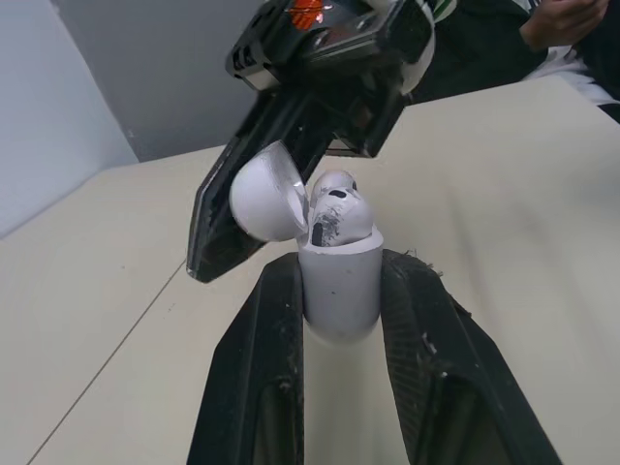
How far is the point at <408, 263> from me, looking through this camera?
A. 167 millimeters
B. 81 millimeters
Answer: B
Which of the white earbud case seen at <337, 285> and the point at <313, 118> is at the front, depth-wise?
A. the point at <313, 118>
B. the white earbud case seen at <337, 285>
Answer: B
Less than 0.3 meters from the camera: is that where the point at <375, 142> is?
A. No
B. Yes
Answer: B
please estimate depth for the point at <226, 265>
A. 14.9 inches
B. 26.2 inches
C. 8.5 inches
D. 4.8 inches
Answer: D
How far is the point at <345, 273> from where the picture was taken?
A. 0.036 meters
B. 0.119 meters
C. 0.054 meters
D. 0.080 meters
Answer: D
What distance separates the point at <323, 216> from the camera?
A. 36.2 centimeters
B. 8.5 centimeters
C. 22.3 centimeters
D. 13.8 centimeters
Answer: B
